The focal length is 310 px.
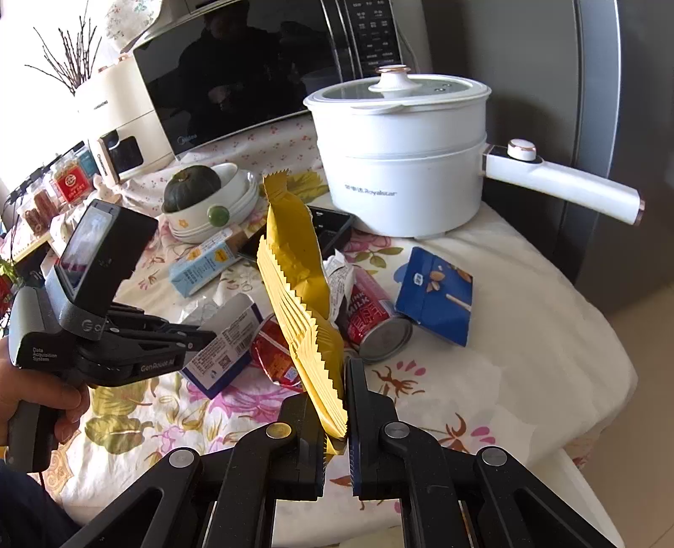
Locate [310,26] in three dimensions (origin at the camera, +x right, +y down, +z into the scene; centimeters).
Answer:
(-4.6, -42.4, 38.8)

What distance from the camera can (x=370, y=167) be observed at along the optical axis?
0.324 metres

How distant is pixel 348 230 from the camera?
0.385 metres

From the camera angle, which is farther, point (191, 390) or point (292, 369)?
point (191, 390)

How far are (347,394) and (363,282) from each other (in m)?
0.200

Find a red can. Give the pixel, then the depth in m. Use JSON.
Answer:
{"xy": [375, 321], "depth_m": 0.246}

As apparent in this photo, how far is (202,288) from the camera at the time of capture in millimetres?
407

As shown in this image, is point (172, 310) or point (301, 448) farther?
point (172, 310)

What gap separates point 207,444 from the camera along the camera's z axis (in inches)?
9.60

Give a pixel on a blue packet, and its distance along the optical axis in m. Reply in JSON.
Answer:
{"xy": [434, 291], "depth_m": 0.270}

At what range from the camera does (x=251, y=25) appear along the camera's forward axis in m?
0.374

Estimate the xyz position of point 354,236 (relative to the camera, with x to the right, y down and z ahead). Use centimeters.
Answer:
(2.2, -6.3, 41.5)

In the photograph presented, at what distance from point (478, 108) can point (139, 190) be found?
2.168 ft

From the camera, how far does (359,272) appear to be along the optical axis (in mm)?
292

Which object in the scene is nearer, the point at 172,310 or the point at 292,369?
the point at 292,369

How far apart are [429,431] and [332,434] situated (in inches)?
7.09

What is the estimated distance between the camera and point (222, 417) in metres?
0.260

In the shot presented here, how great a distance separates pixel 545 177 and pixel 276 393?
363 millimetres

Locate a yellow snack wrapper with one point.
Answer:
[295,274]

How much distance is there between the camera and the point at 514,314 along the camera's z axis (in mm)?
275
